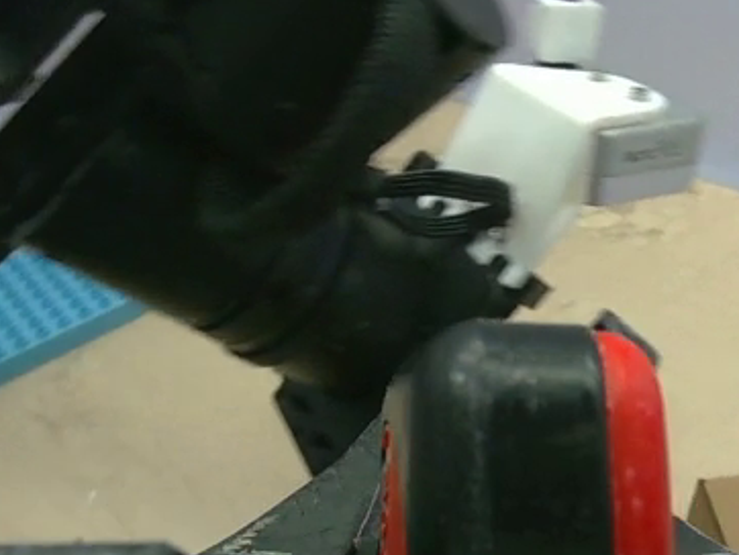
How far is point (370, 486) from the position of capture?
0.099 meters

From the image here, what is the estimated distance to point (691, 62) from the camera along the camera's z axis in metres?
0.716

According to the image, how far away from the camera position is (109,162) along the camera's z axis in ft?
0.594

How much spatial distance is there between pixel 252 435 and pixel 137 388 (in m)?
0.101

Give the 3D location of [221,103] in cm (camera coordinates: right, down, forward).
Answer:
(-2.9, -3.4, 16.7)

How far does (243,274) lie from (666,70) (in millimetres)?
651

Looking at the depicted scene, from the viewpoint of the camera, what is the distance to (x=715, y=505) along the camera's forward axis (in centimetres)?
33.6

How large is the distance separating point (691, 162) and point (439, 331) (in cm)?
9.0

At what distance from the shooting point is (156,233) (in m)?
0.191

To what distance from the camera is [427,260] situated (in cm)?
23.7

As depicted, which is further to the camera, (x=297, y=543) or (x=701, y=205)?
(x=701, y=205)

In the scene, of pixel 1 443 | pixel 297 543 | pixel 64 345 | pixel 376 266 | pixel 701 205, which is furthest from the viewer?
pixel 701 205

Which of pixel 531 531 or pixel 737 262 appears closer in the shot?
pixel 531 531

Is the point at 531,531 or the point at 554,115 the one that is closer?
the point at 531,531

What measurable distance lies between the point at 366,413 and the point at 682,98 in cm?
61.9

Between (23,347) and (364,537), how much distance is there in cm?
58.0

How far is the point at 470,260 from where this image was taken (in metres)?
0.237

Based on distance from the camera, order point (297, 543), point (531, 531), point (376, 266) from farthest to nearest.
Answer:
point (376, 266), point (297, 543), point (531, 531)

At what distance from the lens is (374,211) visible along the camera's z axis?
233mm

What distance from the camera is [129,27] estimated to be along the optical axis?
165 mm

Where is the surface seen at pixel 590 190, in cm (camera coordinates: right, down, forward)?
(6.3, -2.5, 22.3)

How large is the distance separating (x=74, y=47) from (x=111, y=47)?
0.037 ft

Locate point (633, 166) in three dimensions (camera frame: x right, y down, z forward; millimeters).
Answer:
(75, -32, 223)
